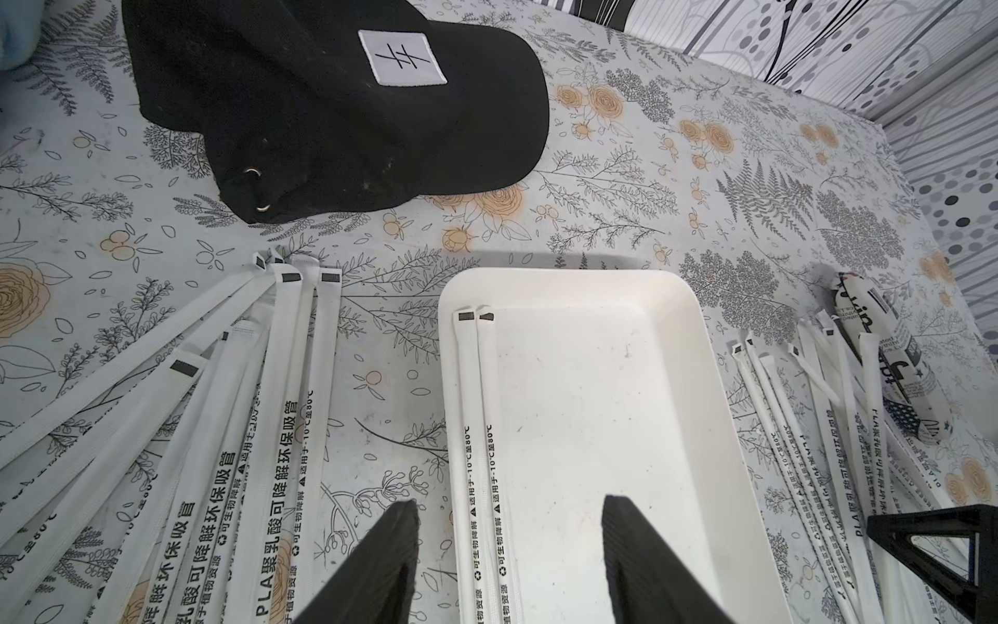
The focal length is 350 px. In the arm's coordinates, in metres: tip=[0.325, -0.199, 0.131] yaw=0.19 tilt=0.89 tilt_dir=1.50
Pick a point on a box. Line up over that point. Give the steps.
Box: pixel (594, 389)
Going straight down, the gripper lands at: (440, 487)
Gap right in the image ≈ 0.101 m
Gap up in the image ≈ 0.055 m
Image right, in the arm's axes = (cos(yaw), sin(yaw)) = (cos(0.19), sin(0.19)) = (0.982, 0.189)
Image up, in the arm's axes = (-sin(yaw), cos(yaw)) = (-0.189, 0.982)
Move = gap right × image right + gap up × image up = 0.101 × (0.982, 0.189) + 0.055 × (-0.189, 0.982) = (0.089, 0.073) m
Goal = tip + move = (0.325, -0.199) + (0.089, 0.073) = (0.414, -0.126) m
Length of the move = √(0.089² + 0.073²) = 0.115 m
Lined up before the move (within 0.02 m)? 0.115 ≥ 0.02, so no
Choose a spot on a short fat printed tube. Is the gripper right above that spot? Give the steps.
Short fat printed tube: pixel (891, 367)
Going straight down, the gripper lands at: (440, 487)
Gap right in the image ≈ 0.400 m
Gap up in the image ≈ 0.086 m
Image right, in the arm's axes = (cos(yaw), sin(yaw)) = (cos(0.19), sin(0.19)) = (0.982, 0.189)
Image up, in the arm's axes = (-sin(yaw), cos(yaw)) = (-0.189, 0.982)
Move = gap right × image right + gap up × image up = 0.400 × (0.982, 0.189) + 0.086 × (-0.189, 0.982) = (0.377, 0.160) m
Goal = tip + move = (0.325, -0.199) + (0.377, 0.160) = (0.702, -0.039) m
Length of the move = √(0.377² + 0.160²) = 0.410 m
Lined up (within 0.02 m)? 0.410 ≥ 0.02, so no
